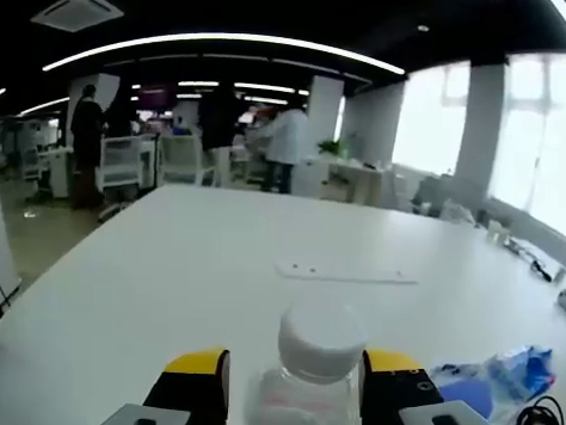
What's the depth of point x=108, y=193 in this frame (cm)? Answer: 228.6 cm.
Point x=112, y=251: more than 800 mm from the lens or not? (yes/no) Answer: No.
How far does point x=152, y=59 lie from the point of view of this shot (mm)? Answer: 4071 mm.
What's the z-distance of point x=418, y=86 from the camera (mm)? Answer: 3500 mm.
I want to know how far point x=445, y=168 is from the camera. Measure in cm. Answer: 287.3 cm.
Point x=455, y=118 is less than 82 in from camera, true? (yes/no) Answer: No.
